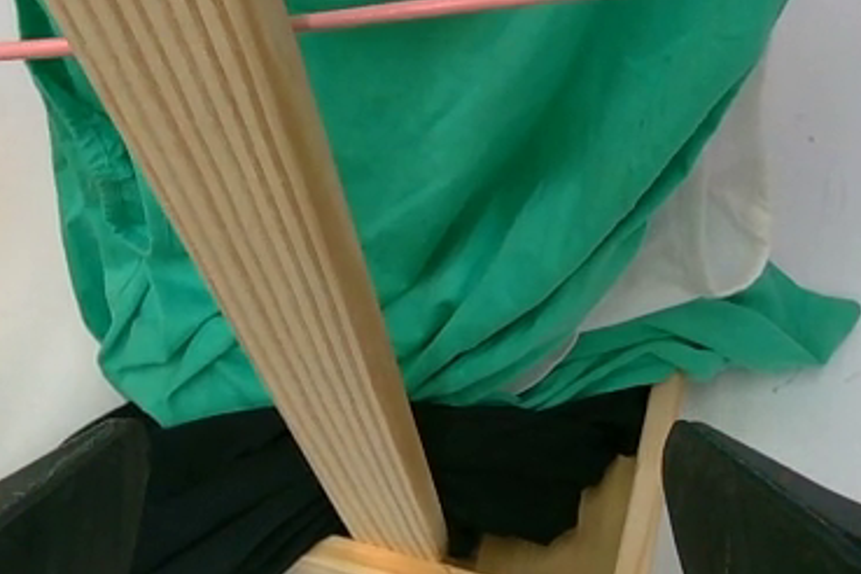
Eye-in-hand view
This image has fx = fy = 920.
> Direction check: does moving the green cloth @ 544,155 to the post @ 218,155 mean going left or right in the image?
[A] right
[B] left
B
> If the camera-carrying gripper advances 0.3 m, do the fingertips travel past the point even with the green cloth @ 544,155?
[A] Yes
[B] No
A
